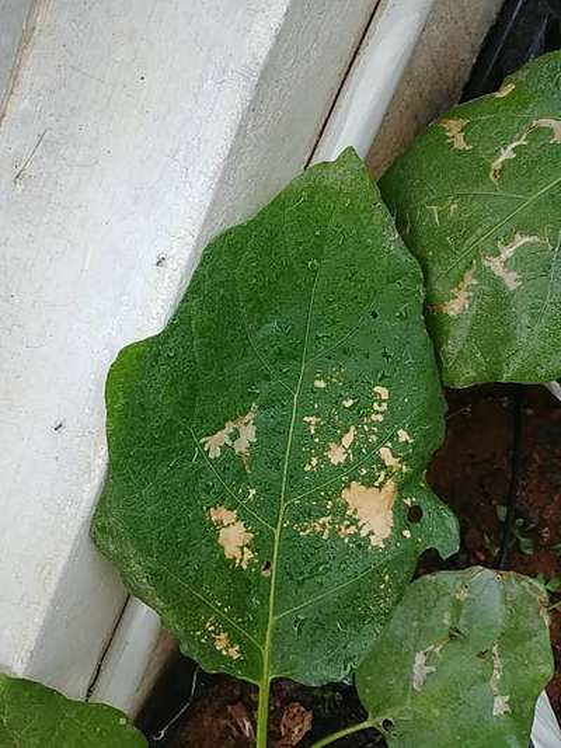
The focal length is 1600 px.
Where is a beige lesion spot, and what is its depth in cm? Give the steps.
Pixel: (495, 686)
Edge pixels: (495, 644), (501, 716)
Size in the image = sqrt((501 - 495)^2 + (716 - 644)^2) = 72 px
Actual size: about 2.4 cm
Distance = focal length * actual size / size in the image = 1600 * 2.4 / 72 = 53.3 cm
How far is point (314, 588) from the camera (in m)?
0.52
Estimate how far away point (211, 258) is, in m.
0.48
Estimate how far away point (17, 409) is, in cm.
49.1
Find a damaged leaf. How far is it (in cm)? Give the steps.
Pixel: (282, 438)
Edge pixels: (261, 720), (345, 152)
Size in the image = sqrt((345 - 261)^2 + (720 - 152)^2) = 574 px
Actual size: about 18.0 cm
Distance = focal length * actual size / size in the image = 1600 * 18.0 / 574 = 50.2 cm
